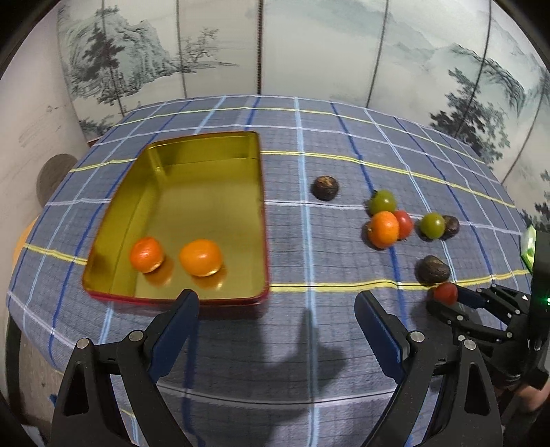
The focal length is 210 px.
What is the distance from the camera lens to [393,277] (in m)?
0.203

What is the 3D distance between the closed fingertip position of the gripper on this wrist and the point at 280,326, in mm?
64

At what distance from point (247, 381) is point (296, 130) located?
41.2cm

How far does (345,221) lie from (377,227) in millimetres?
48

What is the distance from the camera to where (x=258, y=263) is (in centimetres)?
21.0

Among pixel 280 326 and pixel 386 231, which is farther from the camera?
pixel 386 231

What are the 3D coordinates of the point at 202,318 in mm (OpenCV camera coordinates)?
(-66, 78, 173)

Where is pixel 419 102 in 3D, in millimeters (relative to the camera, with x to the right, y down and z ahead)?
(668, -600, 668)

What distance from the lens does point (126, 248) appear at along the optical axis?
0.208 metres

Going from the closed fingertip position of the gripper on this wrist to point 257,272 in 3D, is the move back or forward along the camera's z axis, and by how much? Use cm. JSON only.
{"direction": "forward", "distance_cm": 7.3}

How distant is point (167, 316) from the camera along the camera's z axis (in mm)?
78

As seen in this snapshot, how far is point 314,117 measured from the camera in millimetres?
436

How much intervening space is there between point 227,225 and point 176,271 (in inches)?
3.04

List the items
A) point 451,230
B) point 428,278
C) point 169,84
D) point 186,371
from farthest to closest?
1. point 169,84
2. point 451,230
3. point 428,278
4. point 186,371

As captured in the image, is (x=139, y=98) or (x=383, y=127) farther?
(x=139, y=98)

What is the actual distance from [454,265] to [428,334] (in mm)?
117

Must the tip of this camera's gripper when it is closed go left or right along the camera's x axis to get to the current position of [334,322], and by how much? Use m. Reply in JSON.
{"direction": "right", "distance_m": 0.055}

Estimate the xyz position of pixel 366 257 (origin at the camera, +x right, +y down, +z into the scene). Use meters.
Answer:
(0.100, 0.027, 0.216)

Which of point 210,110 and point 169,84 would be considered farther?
point 169,84

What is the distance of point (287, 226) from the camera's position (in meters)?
0.239

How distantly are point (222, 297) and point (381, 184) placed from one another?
0.909 feet

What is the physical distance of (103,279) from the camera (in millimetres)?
165

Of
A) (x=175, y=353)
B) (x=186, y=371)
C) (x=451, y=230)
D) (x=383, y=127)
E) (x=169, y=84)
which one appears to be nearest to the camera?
(x=175, y=353)

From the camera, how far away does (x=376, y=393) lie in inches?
5.10

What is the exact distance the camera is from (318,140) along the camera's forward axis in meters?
0.364

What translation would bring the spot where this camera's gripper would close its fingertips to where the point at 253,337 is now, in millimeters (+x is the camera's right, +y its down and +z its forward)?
(-19, 56, 35)

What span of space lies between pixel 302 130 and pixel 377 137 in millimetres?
179
